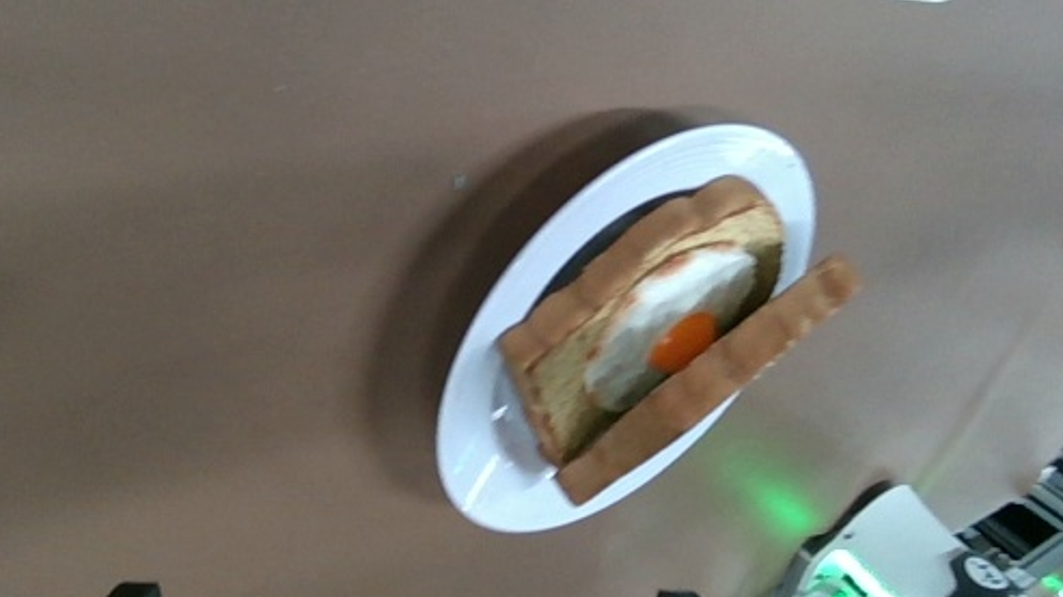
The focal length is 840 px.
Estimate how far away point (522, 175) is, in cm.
33.0
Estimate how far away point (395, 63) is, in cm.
27.1
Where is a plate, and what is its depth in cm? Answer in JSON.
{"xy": [494, 477], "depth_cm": 38.1}
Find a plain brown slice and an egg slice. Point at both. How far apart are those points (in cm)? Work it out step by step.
Plain brown slice: at (682, 401), depth ~ 31.5 cm
Egg slice: at (710, 279), depth ~ 34.6 cm
Offset across the image ~ 5.2 cm
Depth offset = 34.6 - 31.5 = 3.1 cm
Total distance = sqrt(offset across the image**2 + depth offset**2) = sqrt(5.2**2 + 3.1**2) = 6.1 cm
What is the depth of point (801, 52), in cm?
38.5
